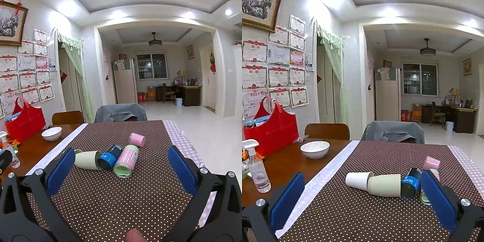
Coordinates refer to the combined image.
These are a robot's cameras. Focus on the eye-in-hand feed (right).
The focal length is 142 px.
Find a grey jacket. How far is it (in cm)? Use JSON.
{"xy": [393, 132], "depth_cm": 114.7}
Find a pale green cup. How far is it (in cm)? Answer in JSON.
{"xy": [385, 185], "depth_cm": 41.3}
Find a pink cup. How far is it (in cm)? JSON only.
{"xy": [431, 163], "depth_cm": 53.7}
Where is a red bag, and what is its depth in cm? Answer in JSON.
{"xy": [274, 130], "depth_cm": 80.5}
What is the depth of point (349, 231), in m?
0.301
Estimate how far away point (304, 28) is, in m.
1.212
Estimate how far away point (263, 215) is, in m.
0.054
